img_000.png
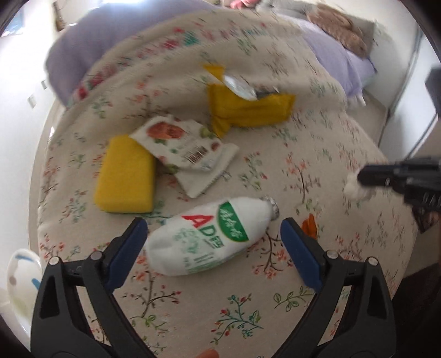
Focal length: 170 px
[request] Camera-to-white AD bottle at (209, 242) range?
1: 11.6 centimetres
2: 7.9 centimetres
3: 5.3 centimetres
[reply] 1
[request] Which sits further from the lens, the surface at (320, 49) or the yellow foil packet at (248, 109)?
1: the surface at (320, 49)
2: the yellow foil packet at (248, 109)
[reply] 1
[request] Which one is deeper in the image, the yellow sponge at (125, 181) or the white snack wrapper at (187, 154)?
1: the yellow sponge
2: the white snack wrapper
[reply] 2
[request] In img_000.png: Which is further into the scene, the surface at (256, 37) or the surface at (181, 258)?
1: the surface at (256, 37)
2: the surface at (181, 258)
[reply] 1
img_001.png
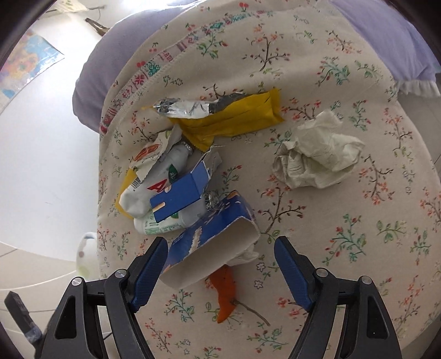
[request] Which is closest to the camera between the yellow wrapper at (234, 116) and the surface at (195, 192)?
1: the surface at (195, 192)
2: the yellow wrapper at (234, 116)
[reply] 1
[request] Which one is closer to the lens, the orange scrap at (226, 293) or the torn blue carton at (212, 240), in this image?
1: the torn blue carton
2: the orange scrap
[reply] 1
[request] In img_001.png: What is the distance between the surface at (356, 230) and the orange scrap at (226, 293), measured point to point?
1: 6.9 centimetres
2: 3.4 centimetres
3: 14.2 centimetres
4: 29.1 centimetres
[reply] 3
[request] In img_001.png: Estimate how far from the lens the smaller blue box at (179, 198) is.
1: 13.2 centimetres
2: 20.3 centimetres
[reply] 1
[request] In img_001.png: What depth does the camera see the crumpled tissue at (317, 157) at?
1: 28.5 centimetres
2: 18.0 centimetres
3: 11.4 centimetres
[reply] 3
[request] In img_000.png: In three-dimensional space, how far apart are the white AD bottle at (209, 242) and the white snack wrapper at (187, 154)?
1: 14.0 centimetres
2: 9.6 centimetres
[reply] 2
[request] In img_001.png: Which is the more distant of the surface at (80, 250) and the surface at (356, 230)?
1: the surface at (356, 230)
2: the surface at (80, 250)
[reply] 2
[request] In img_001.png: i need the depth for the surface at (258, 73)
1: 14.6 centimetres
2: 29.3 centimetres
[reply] 1
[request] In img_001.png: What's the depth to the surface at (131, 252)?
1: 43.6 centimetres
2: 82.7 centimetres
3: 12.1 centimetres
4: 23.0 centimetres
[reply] 4
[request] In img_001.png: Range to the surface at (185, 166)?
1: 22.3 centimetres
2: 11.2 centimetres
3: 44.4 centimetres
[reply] 1
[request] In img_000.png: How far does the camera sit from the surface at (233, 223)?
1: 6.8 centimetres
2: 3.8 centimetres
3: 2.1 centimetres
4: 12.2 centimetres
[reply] 4
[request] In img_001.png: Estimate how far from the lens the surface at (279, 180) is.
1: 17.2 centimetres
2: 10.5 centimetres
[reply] 1
